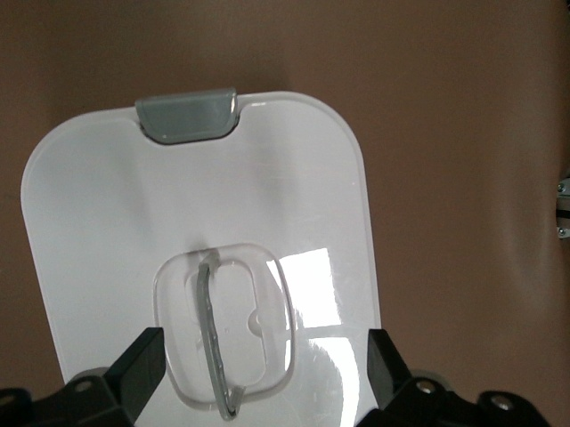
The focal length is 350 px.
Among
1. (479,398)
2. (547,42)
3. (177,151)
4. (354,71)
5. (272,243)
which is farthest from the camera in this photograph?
(547,42)

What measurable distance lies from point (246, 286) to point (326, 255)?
0.063m

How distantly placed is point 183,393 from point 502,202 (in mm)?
430

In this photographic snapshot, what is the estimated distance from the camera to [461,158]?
16.87 inches

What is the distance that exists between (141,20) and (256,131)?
0.230m

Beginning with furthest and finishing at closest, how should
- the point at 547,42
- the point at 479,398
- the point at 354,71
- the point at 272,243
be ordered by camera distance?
the point at 547,42 > the point at 354,71 > the point at 272,243 > the point at 479,398

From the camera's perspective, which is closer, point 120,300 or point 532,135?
point 120,300

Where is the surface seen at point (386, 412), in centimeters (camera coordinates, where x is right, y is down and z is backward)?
(2.5, 4.9, -8.6)

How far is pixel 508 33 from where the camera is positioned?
0.418m

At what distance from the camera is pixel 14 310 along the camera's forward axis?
368 mm

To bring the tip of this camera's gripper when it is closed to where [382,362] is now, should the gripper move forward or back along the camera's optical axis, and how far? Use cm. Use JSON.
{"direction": "back", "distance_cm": 3.9}

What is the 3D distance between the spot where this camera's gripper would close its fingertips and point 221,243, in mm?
98

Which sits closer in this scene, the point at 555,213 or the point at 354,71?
the point at 354,71

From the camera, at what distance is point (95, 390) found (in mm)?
103

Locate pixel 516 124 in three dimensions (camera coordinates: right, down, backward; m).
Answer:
(0.289, -0.118, -0.434)

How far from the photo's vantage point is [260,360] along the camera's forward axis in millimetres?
261

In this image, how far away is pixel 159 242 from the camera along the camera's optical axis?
0.781 feet

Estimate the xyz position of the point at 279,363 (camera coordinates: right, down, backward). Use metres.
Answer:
(-0.007, 0.112, -0.265)

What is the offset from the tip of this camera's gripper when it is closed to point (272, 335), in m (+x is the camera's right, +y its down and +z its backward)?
(-0.001, 0.027, -0.096)

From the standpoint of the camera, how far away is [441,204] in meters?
0.432

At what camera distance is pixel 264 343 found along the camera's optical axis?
26.0 centimetres

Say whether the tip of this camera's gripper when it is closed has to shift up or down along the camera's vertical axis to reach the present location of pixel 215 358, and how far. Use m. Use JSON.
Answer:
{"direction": "down", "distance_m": 0.040}

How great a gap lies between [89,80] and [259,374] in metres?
0.332

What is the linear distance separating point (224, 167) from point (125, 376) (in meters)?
0.148

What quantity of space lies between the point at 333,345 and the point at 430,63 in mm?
343

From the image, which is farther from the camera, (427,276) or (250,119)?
(427,276)

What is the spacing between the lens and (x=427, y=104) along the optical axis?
16.27 inches
